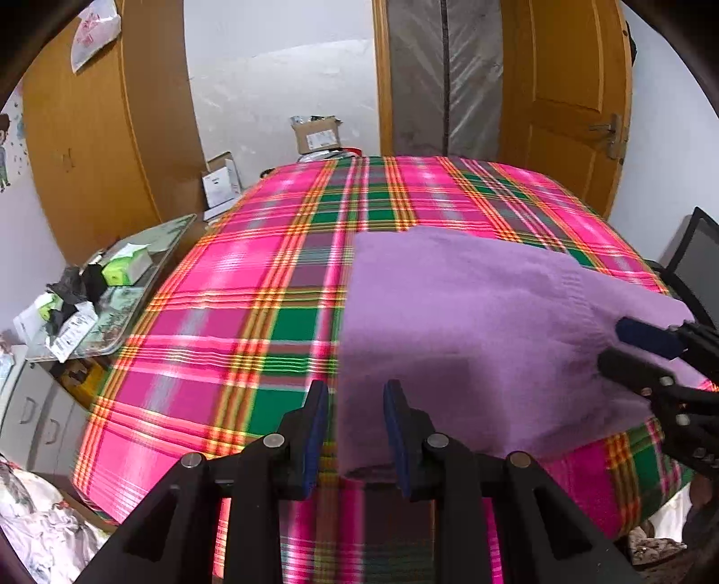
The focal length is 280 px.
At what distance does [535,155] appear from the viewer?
1.038m

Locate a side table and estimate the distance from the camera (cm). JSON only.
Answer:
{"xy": [171, 230], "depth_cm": 71.9}

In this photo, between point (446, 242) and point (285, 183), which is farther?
point (285, 183)

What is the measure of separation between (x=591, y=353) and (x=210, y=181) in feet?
5.093

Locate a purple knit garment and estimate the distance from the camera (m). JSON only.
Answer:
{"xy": [471, 323], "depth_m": 0.157}

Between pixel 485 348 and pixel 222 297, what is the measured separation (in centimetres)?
23.1

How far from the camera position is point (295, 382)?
0.176 m

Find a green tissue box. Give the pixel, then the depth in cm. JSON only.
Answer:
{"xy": [125, 265], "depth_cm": 48.7}

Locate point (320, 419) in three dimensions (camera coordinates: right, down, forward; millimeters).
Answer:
(-13, 38, 94)

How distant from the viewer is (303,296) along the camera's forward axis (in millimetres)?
239

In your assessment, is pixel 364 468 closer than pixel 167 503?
No

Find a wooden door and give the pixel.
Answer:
(571,90)

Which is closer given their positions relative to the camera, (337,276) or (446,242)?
(446,242)

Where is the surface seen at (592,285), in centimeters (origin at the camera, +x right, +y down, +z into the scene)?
(20.5, -2.6, 17.2)

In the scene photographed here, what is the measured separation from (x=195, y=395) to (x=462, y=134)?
1.924m

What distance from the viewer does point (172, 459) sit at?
132 millimetres

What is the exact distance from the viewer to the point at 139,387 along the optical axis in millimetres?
171

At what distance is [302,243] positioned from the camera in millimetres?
307

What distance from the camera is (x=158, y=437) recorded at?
142 millimetres

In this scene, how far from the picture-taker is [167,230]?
2.366 ft

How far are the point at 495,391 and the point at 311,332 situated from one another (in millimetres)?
136

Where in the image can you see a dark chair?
(691, 252)
